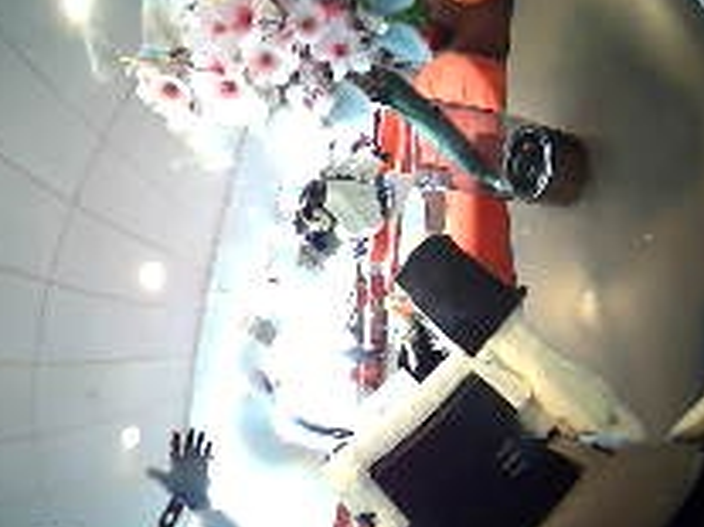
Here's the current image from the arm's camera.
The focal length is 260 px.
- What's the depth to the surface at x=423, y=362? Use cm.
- I'd estimate 104.6 cm.
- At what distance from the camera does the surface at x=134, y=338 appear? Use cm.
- Estimated at 165.9 cm.
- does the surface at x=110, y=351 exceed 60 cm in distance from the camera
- yes
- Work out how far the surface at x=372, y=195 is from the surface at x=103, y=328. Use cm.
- About 216.3 cm.
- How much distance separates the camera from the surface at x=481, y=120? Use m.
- It's roughly 0.305 m from the lens.
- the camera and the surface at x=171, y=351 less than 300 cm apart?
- yes
